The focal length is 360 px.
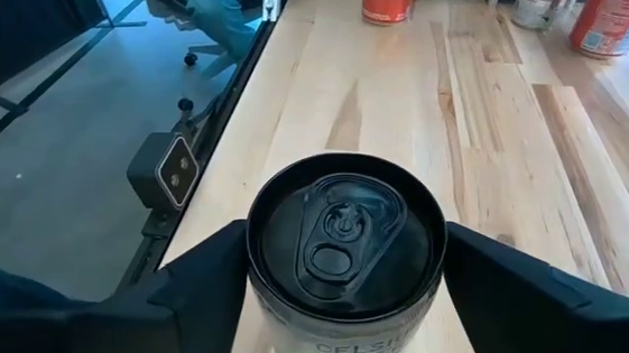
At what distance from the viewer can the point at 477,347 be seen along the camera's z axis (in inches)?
3.41

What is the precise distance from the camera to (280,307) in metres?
0.086

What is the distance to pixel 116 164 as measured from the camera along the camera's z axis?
4.868ft

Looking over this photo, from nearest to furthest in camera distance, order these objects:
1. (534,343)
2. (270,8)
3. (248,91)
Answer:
(534,343) < (248,91) < (270,8)

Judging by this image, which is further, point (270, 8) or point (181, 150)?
point (270, 8)

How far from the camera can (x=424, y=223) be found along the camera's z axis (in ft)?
0.336

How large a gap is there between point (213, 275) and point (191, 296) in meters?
0.010

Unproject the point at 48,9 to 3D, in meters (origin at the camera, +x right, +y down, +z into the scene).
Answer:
(-1.450, -0.912, 1.970)

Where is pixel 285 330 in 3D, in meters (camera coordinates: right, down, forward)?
(-0.007, 0.039, 0.094)

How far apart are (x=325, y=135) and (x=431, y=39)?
0.744 ft

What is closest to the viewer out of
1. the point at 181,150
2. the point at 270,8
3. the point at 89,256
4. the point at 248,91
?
the point at 181,150

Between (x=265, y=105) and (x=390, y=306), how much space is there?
32.8 centimetres

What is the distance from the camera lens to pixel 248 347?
0.229 meters

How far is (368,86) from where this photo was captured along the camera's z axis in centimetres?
40.5

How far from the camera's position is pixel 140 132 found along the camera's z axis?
161.1 centimetres

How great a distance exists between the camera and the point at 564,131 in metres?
0.347

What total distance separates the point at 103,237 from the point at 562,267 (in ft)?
4.393

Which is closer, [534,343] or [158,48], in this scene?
[534,343]

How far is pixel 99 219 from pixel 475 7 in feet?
4.351

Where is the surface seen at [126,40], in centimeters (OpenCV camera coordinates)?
(-113.6, -81.9, 218.2)

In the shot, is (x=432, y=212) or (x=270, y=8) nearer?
(x=432, y=212)

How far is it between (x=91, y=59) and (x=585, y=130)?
2.358 metres

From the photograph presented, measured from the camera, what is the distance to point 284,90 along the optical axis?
405 mm
